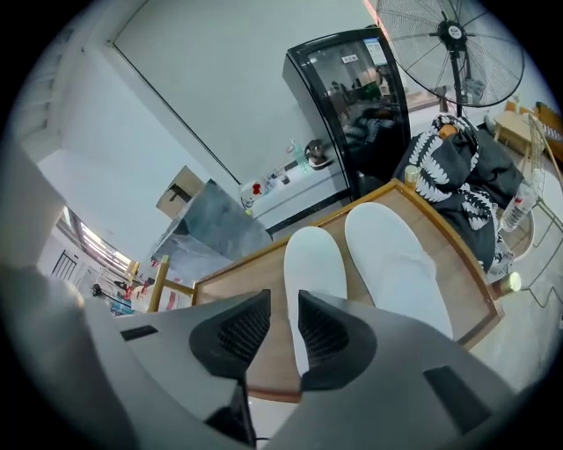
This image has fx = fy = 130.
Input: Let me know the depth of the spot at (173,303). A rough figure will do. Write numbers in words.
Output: nine hundred seventy millimetres
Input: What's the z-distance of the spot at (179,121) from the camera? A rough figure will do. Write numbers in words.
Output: seven hundred twenty-five millimetres
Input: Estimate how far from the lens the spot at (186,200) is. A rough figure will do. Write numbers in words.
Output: nine hundred two millimetres
